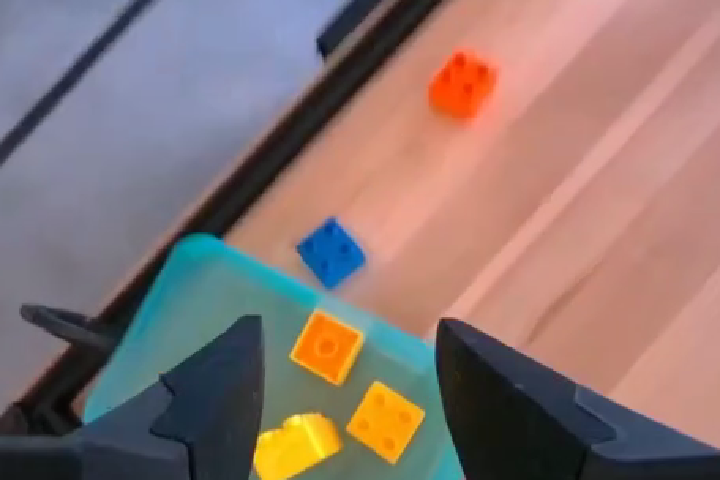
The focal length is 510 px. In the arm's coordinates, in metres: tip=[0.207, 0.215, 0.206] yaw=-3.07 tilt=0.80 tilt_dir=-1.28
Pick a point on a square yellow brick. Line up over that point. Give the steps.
Square yellow brick: at (386, 419)
Where the gripper would land: (401, 430)
Gap right in the picture: about -0.008 m
Gap up in the picture: about 0.007 m
Picture right, in the arm's axes = (cos(yaw), sin(yaw)) = (cos(-3.07), sin(-3.07)) = (-0.997, -0.072)
Picture up, in the arm's axes = (-sin(yaw), cos(yaw)) = (0.072, -0.997)
Move = gap right * picture right + gap up * picture up = -0.008 * (-0.997, -0.072) + 0.007 * (0.072, -0.997) = (0.008, -0.006) m
Target = tip + move = (0.207, 0.215) + (0.008, -0.006) = (0.215, 0.209) m
Distance to move = sqrt(0.008^2 + (-0.006)^2) = 0.010 m
Lined up to begin with (within 0.02 m)? 0.010 < 0.02, so yes
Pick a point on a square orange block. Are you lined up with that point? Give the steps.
Square orange block: at (329, 343)
Where the gripper would land: (401, 430)
Gap right in the picture: about -0.037 m
Gap up in the picture: about 0.049 m
Picture right, in the arm's axes = (cos(yaw), sin(yaw)) = (cos(-3.07), sin(-3.07)) = (-0.997, -0.072)
Picture up, in the arm's axes = (-sin(yaw), cos(yaw)) = (0.072, -0.997)
Move = gap right * picture right + gap up * picture up = -0.037 * (-0.997, -0.072) + 0.049 * (0.072, -0.997) = (0.040, -0.046) m
Target = tip + move = (0.207, 0.215) + (0.040, -0.046) = (0.247, 0.169) m
Distance to move = sqrt(0.040^2 + (-0.046)^2) = 0.061 m
Lined up (within 0.02 m)? 0.061 >= 0.02, so no
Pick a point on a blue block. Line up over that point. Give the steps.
Blue block: at (329, 251)
Where the gripper would land: (401, 430)
Gap right in the picture: about -0.035 m
Gap up in the picture: about 0.105 m
Picture right, in the arm's axes = (cos(yaw), sin(yaw)) = (cos(-3.07), sin(-3.07)) = (-0.997, -0.072)
Picture up, in the arm's axes = (-sin(yaw), cos(yaw)) = (0.072, -0.997)
Move = gap right * picture right + gap up * picture up = -0.035 * (-0.997, -0.072) + 0.105 * (0.072, -0.997) = (0.042, -0.102) m
Target = tip + move = (0.207, 0.215) + (0.042, -0.102) = (0.249, 0.113) m
Distance to move = sqrt(0.042^2 + (-0.102)^2) = 0.110 m
Lined up to begin with (within 0.02 m)? 0.110 >= 0.02, so no
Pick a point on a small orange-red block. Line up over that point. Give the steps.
Small orange-red block: at (463, 86)
Where the gripper would land: (401, 430)
Gap right in the picture: about 0.058 m
Gap up in the picture: about 0.208 m
Picture right, in the arm's axes = (cos(yaw), sin(yaw)) = (cos(-3.07), sin(-3.07)) = (-0.997, -0.072)
Picture up, in the arm's axes = (-sin(yaw), cos(yaw)) = (0.072, -0.997)
Move = gap right * picture right + gap up * picture up = 0.058 * (-0.997, -0.072) + 0.208 * (0.072, -0.997) = (-0.043, -0.212) m
Target = tip + move = (0.207, 0.215) + (-0.043, -0.212) = (0.164, 0.003) m
Distance to move = sqrt((-0.043)^2 + (-0.212)^2) = 0.216 m
Lined up to begin with (within 0.02 m)? 0.216 >= 0.02, so no
